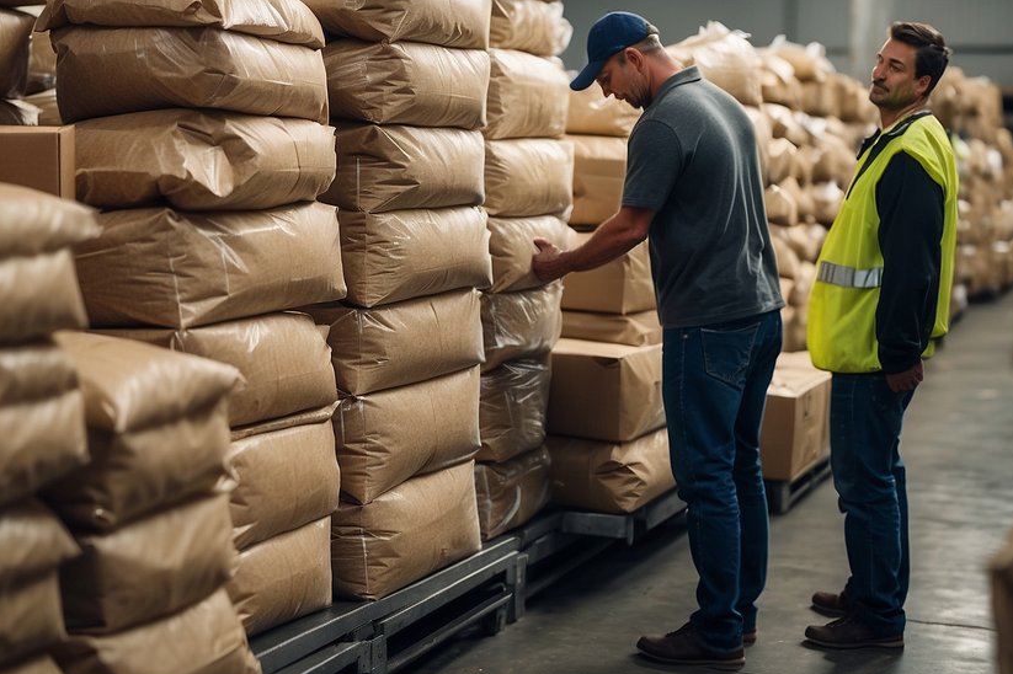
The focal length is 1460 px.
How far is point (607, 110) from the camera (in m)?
5.19
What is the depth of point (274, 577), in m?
3.24
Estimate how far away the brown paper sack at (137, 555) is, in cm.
260.9
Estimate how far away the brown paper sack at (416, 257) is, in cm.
367.4
